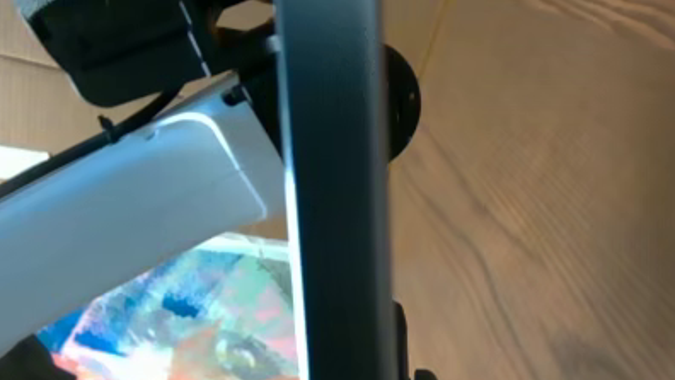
Between the surface at 2,161 and the surface at 636,152, the object deeper in the scene is the surface at 2,161.
Judging by eye, the surface at 508,4 is 0.58 m from the camera.
The camera sees the surface at 500,196 at a depth of 0.52 m.
